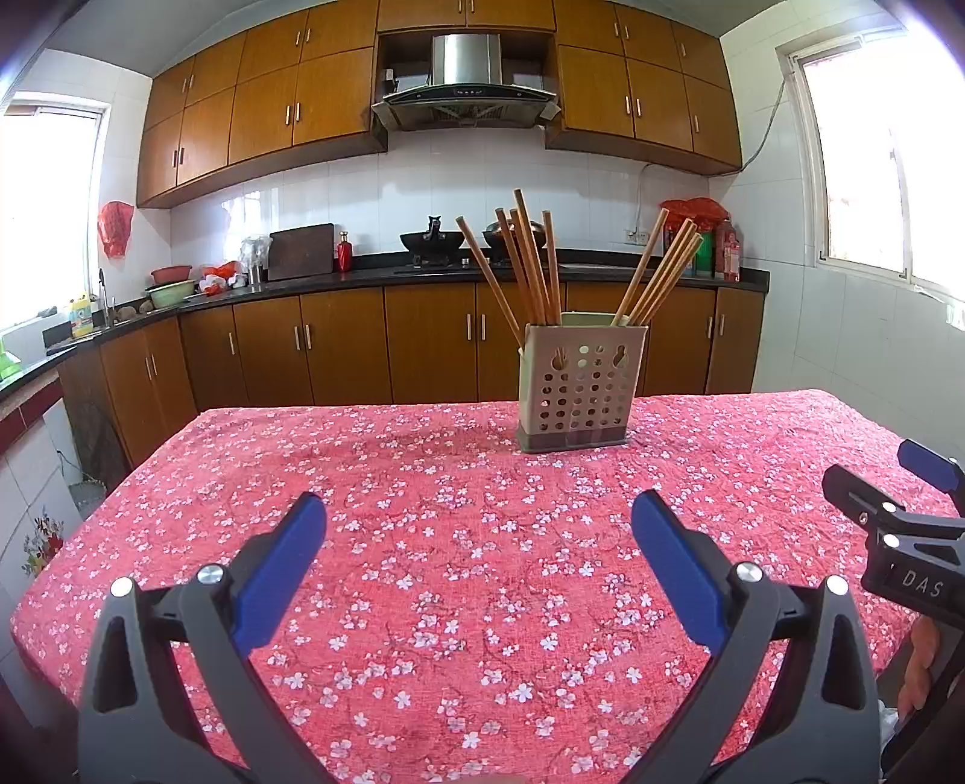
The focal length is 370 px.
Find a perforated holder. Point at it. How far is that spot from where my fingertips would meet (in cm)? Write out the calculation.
Where the fingertips would meet: at (479, 490), depth ≈ 13.1 cm
Perforated holder: at (578, 368), depth ≈ 36.7 cm
Forward = object depth - fingertip depth = 36.7 - 13.1 = 23.6 cm
Right of the fingertips ≈ 9.9 cm
Down from the fingertips ≈ -6.0 cm
Distance = √(forward² + right² + down²) = √(23.6² + 9.9² + (-6.0)²) = 26.3 cm
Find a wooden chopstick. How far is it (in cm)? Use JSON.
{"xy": [621, 314], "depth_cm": 36.2}
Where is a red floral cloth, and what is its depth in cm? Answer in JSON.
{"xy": [480, 616], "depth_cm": 20.4}
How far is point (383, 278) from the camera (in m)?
1.418
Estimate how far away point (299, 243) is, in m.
1.782
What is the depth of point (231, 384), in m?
1.531
